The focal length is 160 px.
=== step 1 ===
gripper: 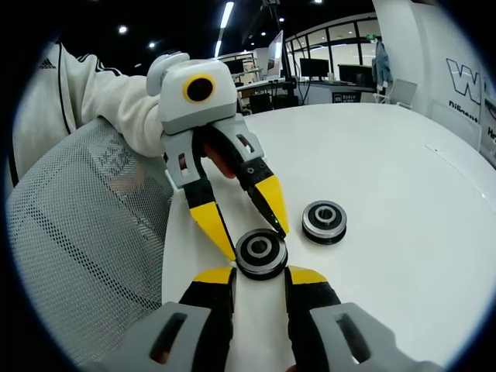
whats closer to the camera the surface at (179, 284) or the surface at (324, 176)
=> The surface at (179, 284).
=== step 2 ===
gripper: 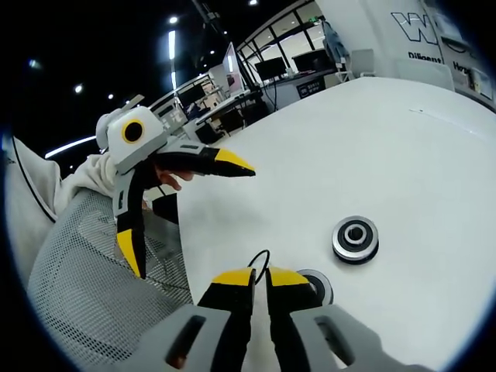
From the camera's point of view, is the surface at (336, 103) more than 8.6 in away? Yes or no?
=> Yes.
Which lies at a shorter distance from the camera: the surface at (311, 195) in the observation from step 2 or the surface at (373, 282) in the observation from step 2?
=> The surface at (373, 282) in the observation from step 2.
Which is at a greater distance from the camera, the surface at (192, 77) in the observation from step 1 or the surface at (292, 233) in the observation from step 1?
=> The surface at (292, 233) in the observation from step 1.
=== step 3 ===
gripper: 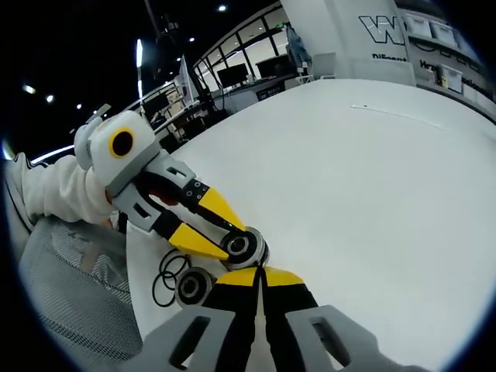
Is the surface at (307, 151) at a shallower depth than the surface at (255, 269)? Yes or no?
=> No.
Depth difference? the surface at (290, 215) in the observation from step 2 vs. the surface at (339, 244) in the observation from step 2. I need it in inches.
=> Around 2.8 in.
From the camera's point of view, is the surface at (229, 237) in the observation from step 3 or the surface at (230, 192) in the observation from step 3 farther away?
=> The surface at (230, 192) in the observation from step 3.
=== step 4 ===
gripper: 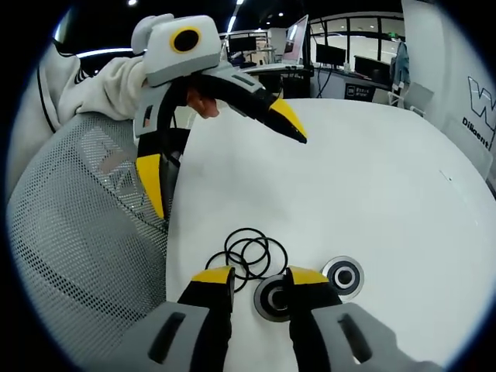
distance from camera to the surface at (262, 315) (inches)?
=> Around 3.8 in.
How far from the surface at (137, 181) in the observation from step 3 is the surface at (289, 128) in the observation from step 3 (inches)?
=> Around 11.6 in.
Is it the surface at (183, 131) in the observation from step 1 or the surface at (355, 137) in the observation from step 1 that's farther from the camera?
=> The surface at (355, 137) in the observation from step 1.
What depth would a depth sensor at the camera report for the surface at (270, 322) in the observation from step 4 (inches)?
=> Around 4.1 in.
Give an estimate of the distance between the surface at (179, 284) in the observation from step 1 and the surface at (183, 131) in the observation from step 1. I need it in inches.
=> Around 5.7 in.
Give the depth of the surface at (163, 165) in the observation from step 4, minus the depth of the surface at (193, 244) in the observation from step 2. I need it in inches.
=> -4.0 in.
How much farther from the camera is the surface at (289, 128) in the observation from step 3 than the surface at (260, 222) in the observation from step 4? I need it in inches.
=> 5.8 in.
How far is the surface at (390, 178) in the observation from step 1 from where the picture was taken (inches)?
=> Around 7.0 in.
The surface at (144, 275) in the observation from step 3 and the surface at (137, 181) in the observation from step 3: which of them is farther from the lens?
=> The surface at (144, 275) in the observation from step 3.
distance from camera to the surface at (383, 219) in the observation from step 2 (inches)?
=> Around 4.9 in.
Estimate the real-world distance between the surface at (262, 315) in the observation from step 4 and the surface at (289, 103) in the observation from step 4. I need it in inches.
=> Around 20.5 in.
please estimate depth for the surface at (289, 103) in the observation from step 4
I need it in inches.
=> Around 17.8 in.
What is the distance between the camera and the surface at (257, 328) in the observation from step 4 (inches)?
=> Around 3.9 in.
